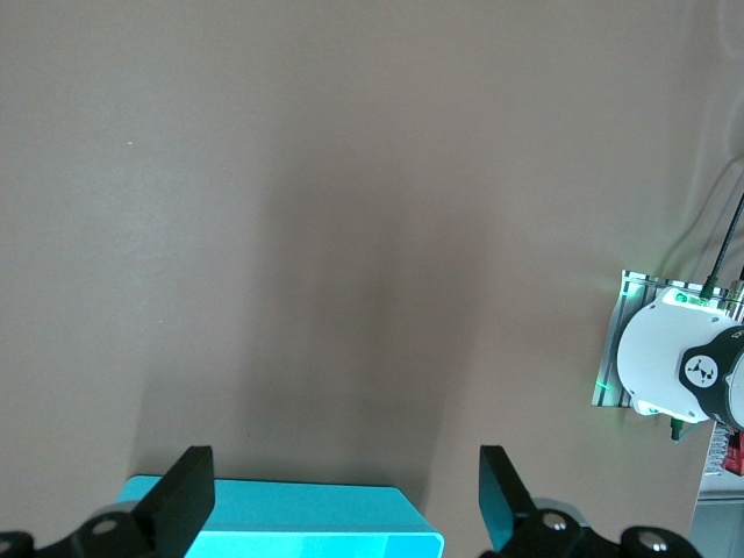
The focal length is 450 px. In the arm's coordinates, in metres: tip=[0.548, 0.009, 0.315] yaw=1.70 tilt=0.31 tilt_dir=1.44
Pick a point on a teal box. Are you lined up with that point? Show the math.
Teal box: at (283, 520)
Where the gripper would land: (273, 296)
Error right in the image ≈ -0.009 m (as if seen from straight overhead; perspective puts the point's pixel right of the landing spot)
Error up in the image ≈ -0.204 m
Image right, in the arm's axes = (cos(yaw), sin(yaw)) = (cos(1.70), sin(1.70)) = (-0.129, 0.992)
Image up, in the arm's axes = (-sin(yaw), cos(yaw)) = (-0.992, -0.129)
Move = error right * image right + error up * image up = -0.009 * (-0.129, 0.992) + (-0.204) * (-0.992, -0.129) = (0.204, 0.017) m
New position = tip + move = (0.548, 0.009) + (0.204, 0.017) = (0.752, 0.026) m
Distance to move = sqrt(0.204^2 + 0.017^2) = 0.205 m
Lined up (within 0.02 m)? 0.205 >= 0.02, so no
